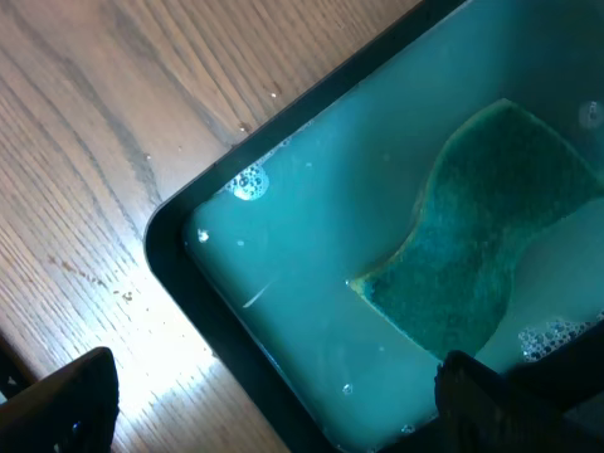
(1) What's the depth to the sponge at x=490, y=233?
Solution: 19.6 centimeters
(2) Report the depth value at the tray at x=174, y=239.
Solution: 21.4 centimeters
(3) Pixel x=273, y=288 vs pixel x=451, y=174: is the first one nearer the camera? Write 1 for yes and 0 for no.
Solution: 0
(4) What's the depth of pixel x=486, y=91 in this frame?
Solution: 20.8 centimeters
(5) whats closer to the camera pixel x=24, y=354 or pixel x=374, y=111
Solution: Pixel x=374, y=111
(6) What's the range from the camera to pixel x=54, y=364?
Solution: 25.0 centimeters
